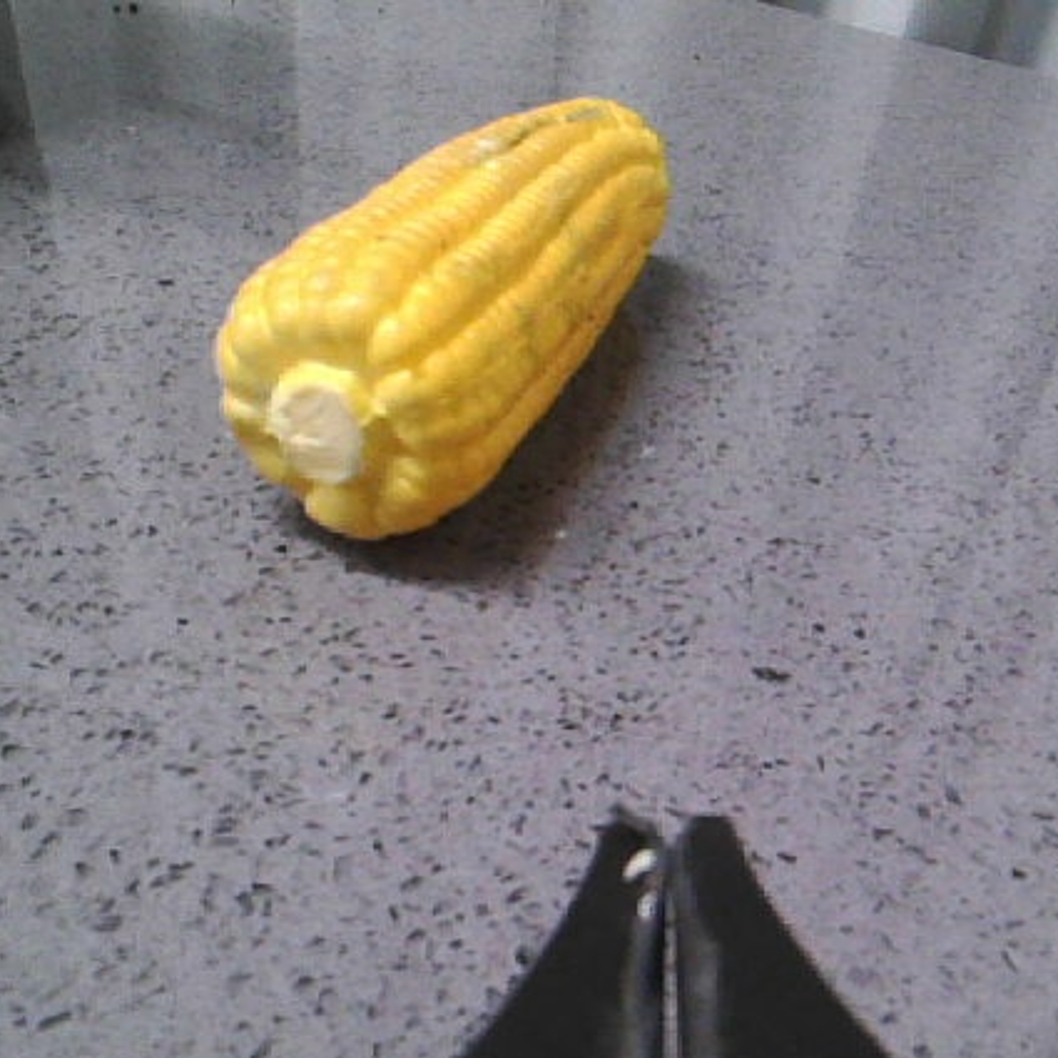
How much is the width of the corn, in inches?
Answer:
1.9 in
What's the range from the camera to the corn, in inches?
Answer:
7.2 in
